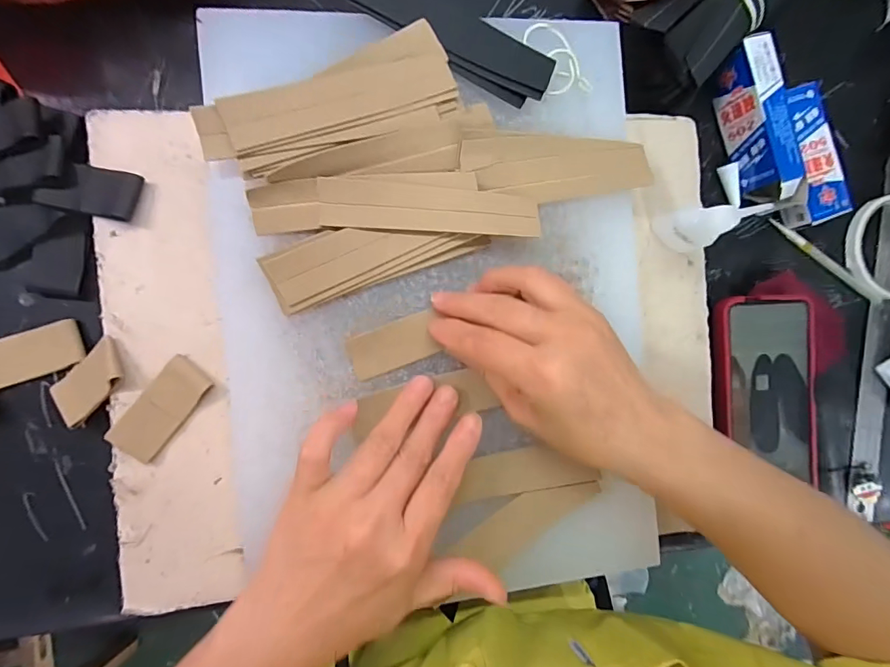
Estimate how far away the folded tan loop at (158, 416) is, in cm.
25.4
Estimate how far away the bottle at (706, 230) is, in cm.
27.3
